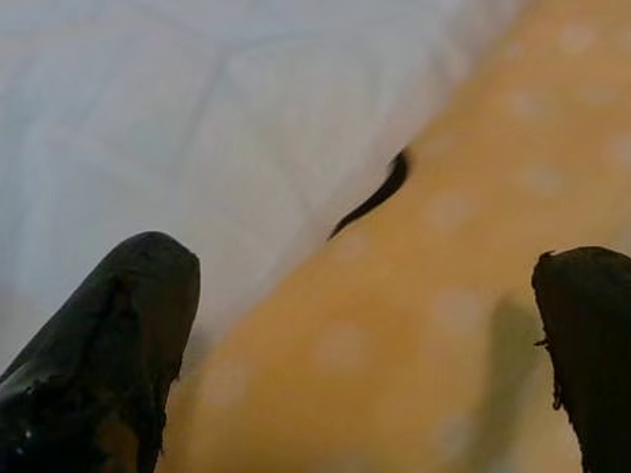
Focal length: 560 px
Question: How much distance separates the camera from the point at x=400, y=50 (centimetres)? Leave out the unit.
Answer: 19.4

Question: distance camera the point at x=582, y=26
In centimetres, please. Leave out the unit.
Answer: 18.1

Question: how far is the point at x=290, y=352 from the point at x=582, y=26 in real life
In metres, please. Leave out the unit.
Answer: 0.148

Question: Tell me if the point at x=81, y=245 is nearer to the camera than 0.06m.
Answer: No.

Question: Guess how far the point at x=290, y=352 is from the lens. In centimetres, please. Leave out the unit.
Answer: 11.8

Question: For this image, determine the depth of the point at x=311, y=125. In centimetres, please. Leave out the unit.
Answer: 16.4

